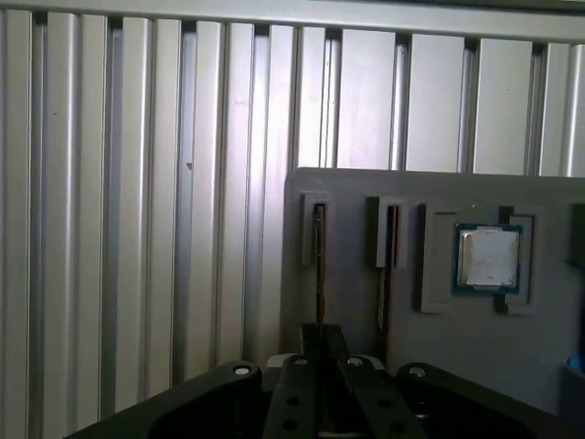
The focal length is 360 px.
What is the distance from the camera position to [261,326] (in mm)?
204

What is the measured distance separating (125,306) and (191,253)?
0.048 meters

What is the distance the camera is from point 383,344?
0.193 m

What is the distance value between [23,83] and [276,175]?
146mm

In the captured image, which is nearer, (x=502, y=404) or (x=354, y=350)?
(x=502, y=404)

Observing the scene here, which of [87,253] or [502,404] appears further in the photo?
[87,253]

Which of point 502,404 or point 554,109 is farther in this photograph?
point 554,109

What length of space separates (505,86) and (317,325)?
6.70 inches

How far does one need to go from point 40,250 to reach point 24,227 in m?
0.015

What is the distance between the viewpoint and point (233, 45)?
197mm

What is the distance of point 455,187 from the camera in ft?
0.650

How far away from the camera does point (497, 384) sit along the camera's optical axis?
8.07 inches

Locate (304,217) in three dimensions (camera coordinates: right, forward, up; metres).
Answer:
(0.006, 0.194, 0.003)

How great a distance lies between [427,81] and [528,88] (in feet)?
0.194

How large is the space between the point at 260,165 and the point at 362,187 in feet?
0.188

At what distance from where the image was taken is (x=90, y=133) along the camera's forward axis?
0.645ft

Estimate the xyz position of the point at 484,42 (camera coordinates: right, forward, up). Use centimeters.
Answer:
(10.8, 20.2, 10.2)

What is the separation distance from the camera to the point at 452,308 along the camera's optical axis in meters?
0.202

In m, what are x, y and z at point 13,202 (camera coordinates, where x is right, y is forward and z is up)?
(-0.154, 0.197, 0.011)

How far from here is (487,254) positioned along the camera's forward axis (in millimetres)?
188

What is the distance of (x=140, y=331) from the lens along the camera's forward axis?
203mm
